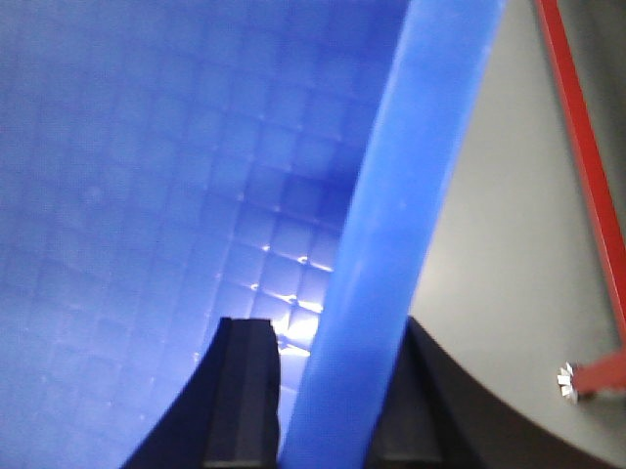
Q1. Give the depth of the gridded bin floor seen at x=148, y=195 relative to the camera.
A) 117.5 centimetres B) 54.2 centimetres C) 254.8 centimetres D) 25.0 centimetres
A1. D

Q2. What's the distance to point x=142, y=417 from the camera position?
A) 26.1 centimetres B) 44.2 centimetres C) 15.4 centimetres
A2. A

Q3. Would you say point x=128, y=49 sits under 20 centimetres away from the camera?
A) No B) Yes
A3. A

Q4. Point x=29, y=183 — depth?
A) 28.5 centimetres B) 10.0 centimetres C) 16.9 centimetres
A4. A

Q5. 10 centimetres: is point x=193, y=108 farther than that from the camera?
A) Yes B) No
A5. A

